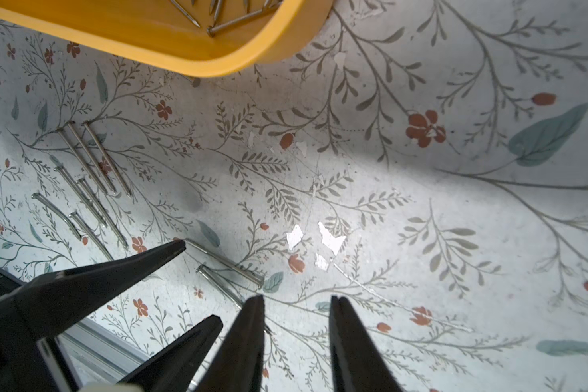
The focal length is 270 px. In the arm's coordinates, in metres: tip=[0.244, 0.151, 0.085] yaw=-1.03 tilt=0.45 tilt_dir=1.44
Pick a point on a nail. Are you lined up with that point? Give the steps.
Nail: pixel (38, 196)
Spot straight below the gripper: (348, 219)
Error right in the picture ≈ -0.338 m
Error up in the picture ≈ -0.028 m, ignoring height (the point only appears above the landing spot because of the viewpoint)
Picture right, in the arm's axes = (cos(yaw), sin(yaw)) = (cos(-1.03), sin(-1.03)) = (0.515, -0.857)
Picture up, in the arm's axes = (-sin(yaw), cos(yaw)) = (0.857, 0.515)
Move = error right * picture right + error up * picture up = -0.338 * (0.515, -0.857) + (-0.028) * (0.857, 0.515) = (-0.198, 0.275) m
New position = tip + move = (0.244, 0.151) + (-0.198, 0.275) = (0.046, 0.426) m
Distance to move = sqrt((-0.198)^2 + 0.275^2) = 0.339 m
Lined up (within 0.02 m)? 0.339 >= 0.02, so no
